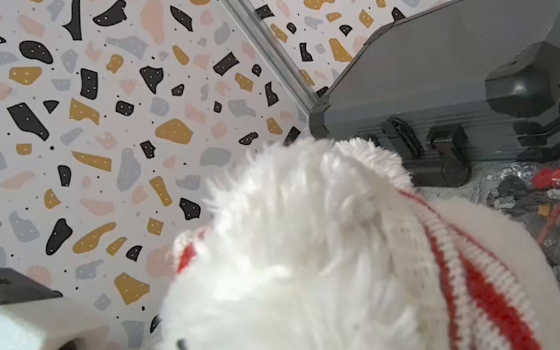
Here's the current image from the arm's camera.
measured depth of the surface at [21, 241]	69.9 cm.
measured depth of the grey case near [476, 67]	39.3 cm.
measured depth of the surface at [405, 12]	68.7 cm.
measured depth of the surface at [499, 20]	42.8 cm.
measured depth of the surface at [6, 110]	70.7 cm.
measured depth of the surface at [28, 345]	14.0 cm.
